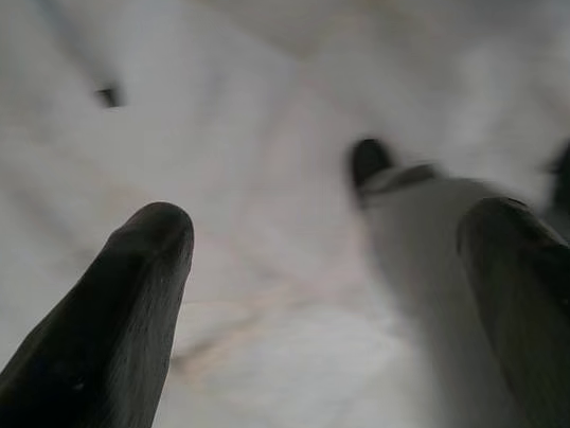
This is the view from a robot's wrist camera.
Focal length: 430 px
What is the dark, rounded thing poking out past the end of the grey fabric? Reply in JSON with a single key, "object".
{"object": "shoe"}

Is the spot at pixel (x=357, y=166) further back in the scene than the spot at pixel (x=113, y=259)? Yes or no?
Yes.

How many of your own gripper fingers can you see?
Two

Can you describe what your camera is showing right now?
I'm looking down past my dark gripper fingers at a blurry, pale marble-like floor, with what looks like a person's grey trouser leg and dark shoe on the right.

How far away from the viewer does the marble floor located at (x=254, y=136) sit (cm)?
58.6

